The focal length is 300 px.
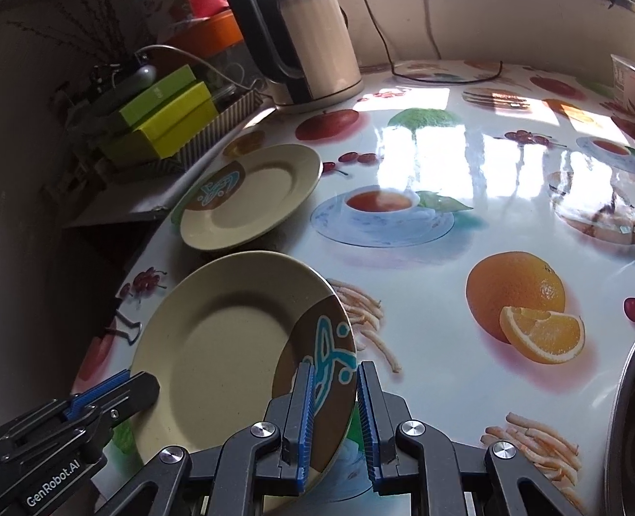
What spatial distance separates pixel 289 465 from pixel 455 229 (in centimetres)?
17.6

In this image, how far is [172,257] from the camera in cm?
27.9

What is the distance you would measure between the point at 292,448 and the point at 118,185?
0.727 metres

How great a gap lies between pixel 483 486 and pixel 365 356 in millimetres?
104

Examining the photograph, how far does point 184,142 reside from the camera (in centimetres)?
44.7

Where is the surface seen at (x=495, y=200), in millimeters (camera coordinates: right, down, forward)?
(131, -47, 192)

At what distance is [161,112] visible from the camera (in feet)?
1.289

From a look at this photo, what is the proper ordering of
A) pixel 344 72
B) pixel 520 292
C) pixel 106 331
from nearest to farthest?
pixel 520 292, pixel 106 331, pixel 344 72

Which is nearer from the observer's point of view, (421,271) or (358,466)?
(358,466)

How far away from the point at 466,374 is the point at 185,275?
0.235m

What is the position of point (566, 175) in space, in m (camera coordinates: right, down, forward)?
(0.212, -0.080, 0.184)

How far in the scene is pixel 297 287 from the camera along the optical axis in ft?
0.500

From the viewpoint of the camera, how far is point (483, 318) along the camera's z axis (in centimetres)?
14.3

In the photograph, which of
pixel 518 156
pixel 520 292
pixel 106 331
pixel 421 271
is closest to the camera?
pixel 520 292

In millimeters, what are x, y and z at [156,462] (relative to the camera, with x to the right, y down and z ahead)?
(-44, 51, 56)

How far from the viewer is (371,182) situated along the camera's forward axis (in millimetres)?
244

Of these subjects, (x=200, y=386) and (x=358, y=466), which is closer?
(x=358, y=466)

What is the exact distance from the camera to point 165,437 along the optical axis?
0.130 metres

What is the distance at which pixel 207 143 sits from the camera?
44.1cm

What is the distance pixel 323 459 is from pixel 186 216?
0.259m

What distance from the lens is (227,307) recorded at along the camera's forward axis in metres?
0.169

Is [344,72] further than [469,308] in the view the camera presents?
Yes

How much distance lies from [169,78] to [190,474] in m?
0.550
